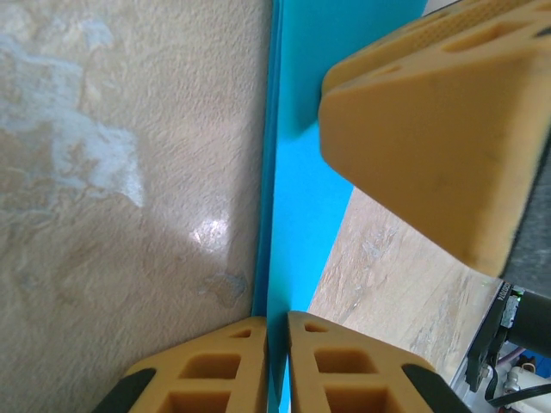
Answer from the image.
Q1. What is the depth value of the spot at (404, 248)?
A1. approximately 15.5 centimetres

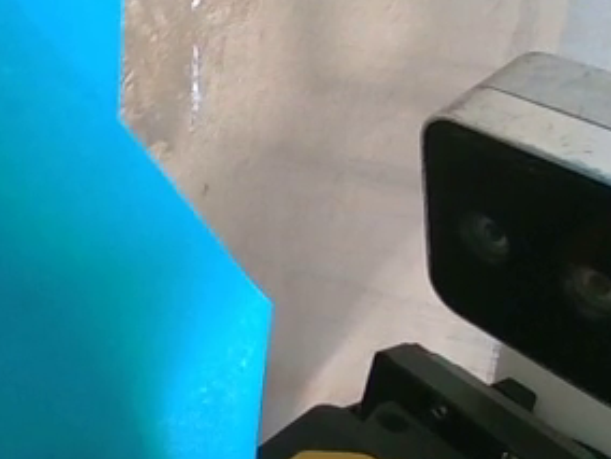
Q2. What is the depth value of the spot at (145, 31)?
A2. approximately 10.5 centimetres

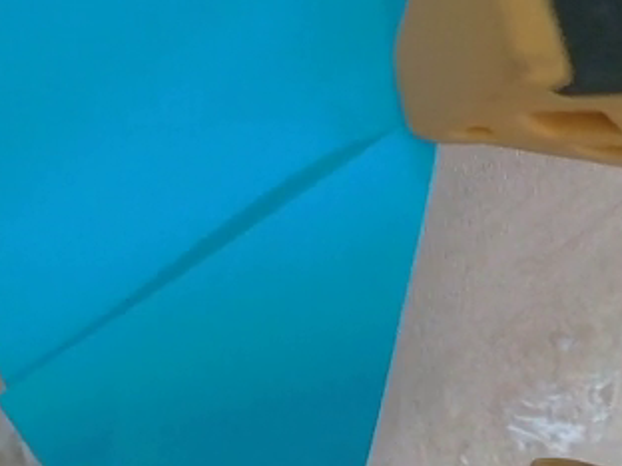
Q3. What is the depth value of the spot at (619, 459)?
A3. approximately 17.0 centimetres

